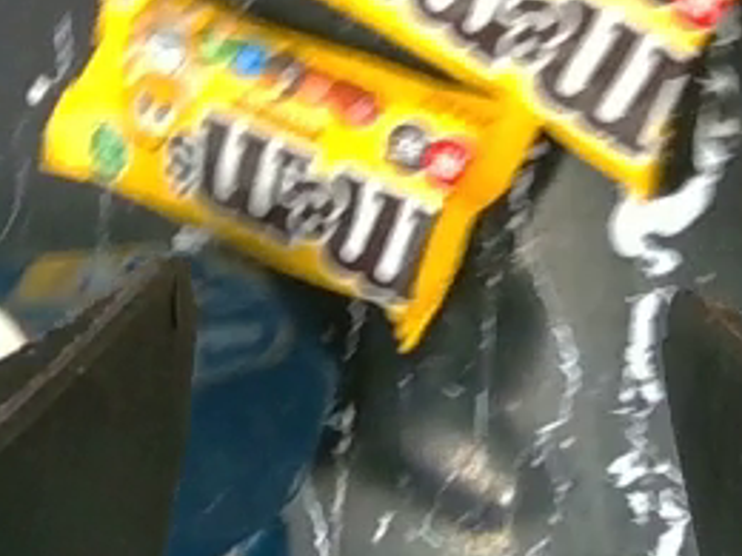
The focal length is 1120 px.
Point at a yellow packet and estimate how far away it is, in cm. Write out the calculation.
Location: (341, 166)
Edges: (224, 236), (321, 42)
Span in the image = sqrt((321 - 224)^2 + (236 - 42)^2) = 217 px
True span ≈ 5.8 cm
Depth = focal length * true span / span in the image = 1120 * 5.8 / 217 = 29.9 cm
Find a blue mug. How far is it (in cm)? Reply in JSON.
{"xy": [263, 374], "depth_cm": 25.0}
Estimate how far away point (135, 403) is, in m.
0.12
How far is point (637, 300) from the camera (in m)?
0.26
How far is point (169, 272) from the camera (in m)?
0.14
